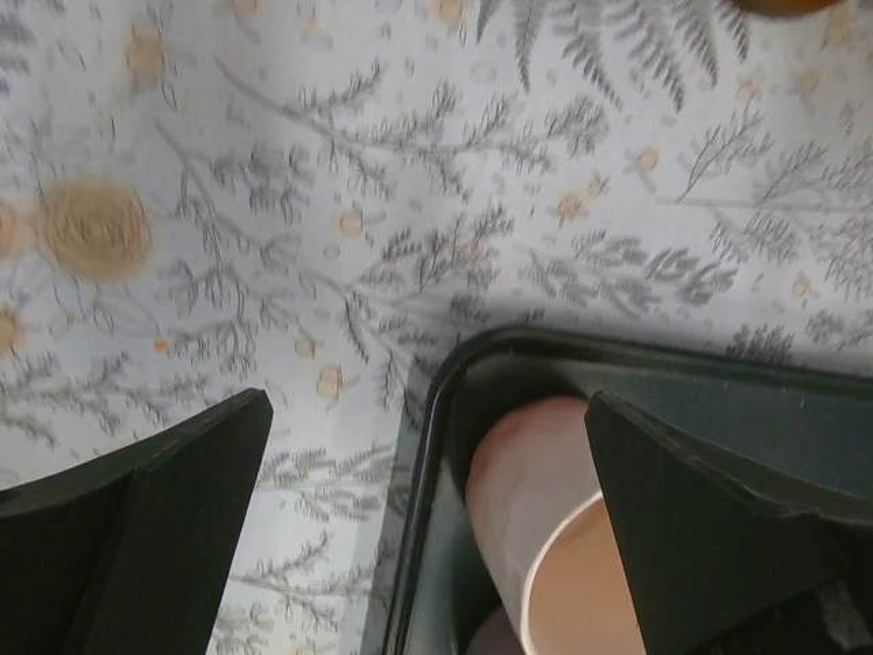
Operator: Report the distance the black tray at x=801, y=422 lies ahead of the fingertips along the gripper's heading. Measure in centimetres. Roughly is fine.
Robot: 6
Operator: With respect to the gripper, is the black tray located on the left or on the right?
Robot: right
